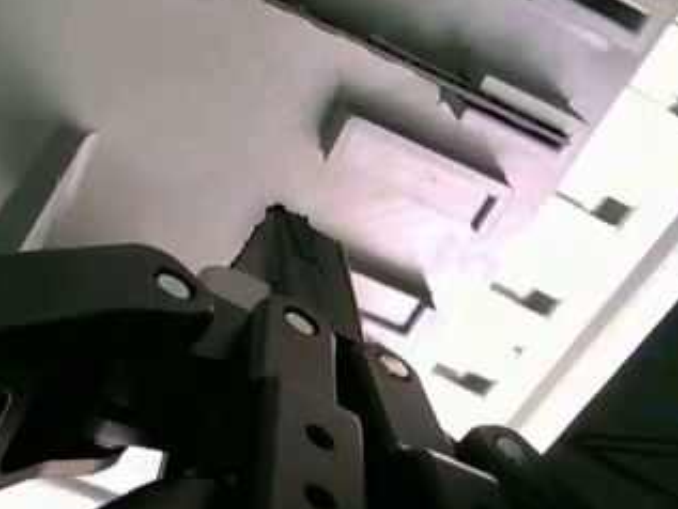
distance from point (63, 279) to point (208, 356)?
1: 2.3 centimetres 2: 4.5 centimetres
1
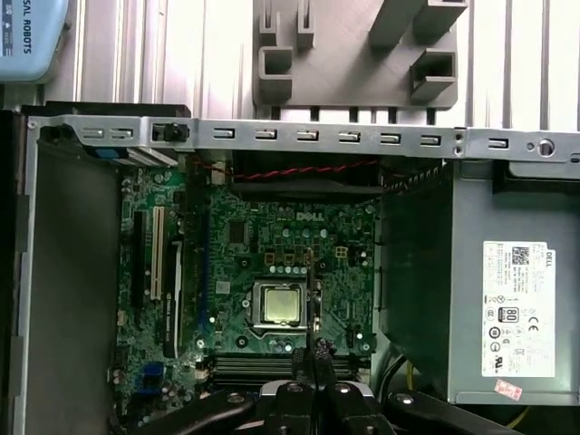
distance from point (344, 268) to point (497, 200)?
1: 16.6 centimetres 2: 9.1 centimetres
1
